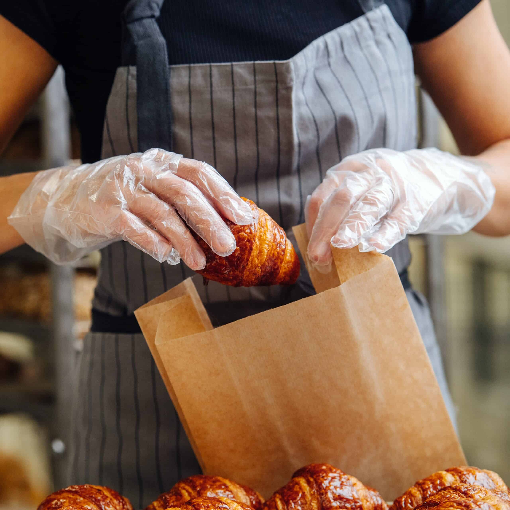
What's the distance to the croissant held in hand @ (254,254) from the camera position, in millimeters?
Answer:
About 594 millimeters.
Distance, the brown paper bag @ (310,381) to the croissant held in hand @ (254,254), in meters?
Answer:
About 0.110 meters.
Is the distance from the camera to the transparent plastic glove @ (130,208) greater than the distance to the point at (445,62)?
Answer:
No.
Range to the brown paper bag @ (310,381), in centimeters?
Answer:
About 59.6 centimeters.
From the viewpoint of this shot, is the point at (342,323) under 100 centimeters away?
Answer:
Yes.
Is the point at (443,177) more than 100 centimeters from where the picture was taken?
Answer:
No.
